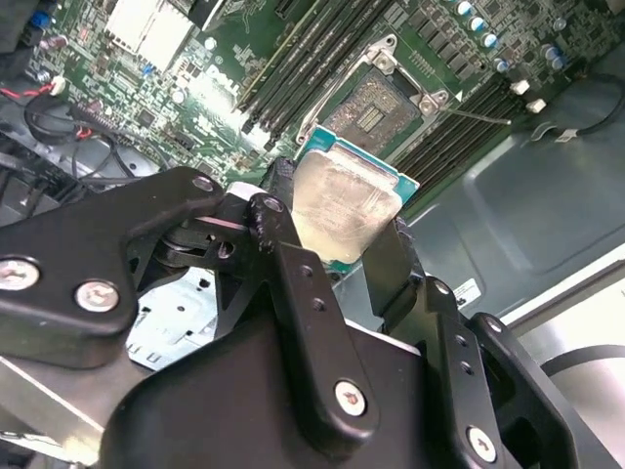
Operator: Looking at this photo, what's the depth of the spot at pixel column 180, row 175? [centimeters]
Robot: 10.2 centimeters.
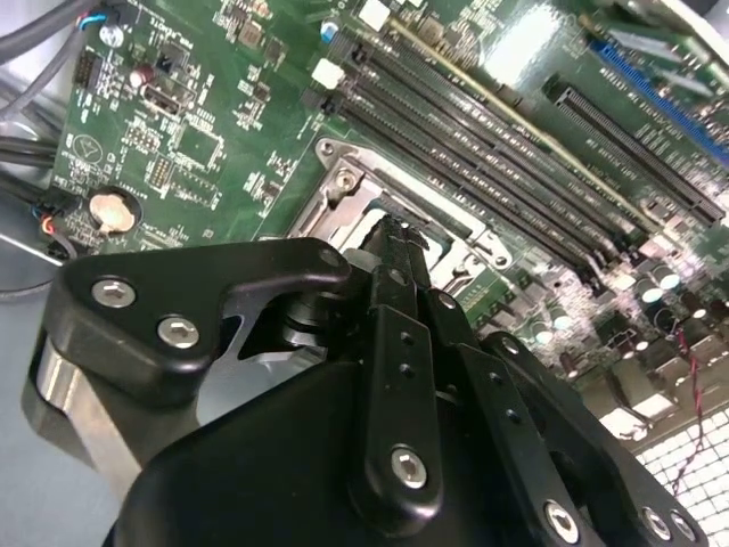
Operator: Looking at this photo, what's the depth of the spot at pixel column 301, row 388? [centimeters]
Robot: 7.7 centimeters.
